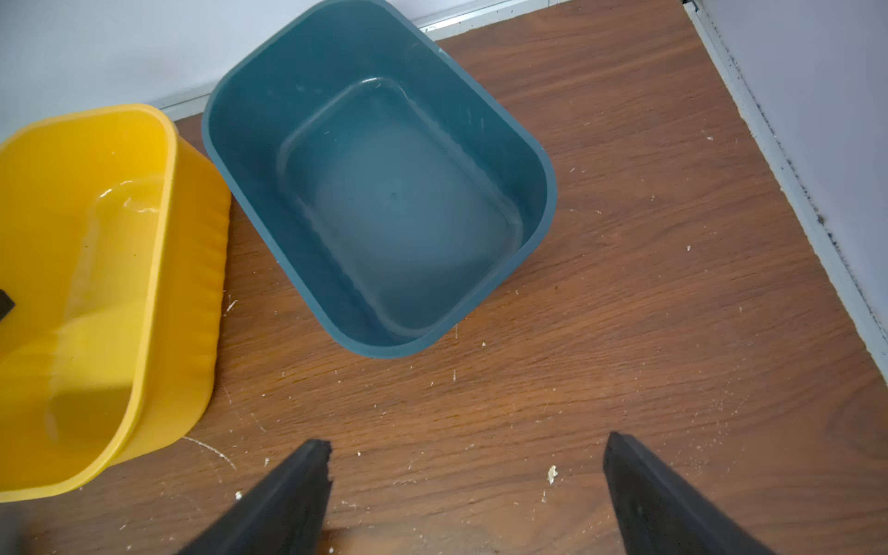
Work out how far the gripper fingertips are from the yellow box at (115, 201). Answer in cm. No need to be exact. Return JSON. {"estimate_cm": 39}
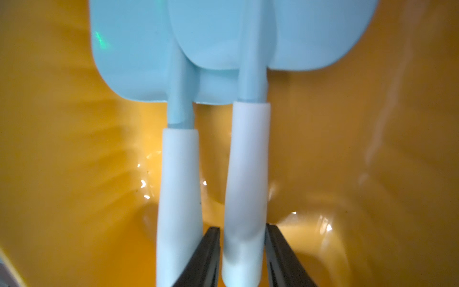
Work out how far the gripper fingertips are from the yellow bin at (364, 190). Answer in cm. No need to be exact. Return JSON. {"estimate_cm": 7}
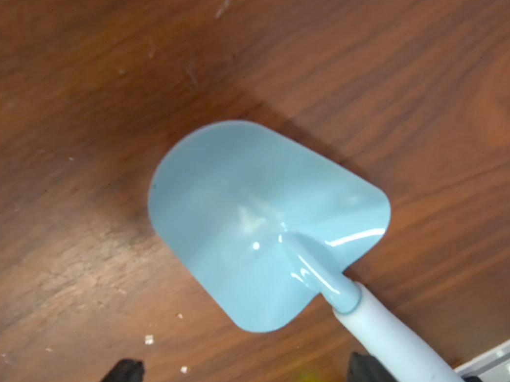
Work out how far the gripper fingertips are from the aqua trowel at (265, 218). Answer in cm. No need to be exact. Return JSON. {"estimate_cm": 5}
